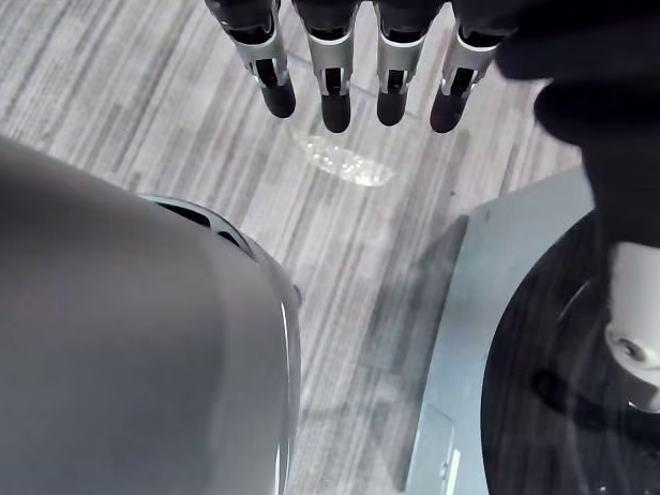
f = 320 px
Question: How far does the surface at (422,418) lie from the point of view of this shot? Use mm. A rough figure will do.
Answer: 553 mm.

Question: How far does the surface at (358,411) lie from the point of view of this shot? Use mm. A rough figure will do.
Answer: 543 mm.

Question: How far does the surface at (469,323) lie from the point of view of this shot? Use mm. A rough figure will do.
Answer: 511 mm.

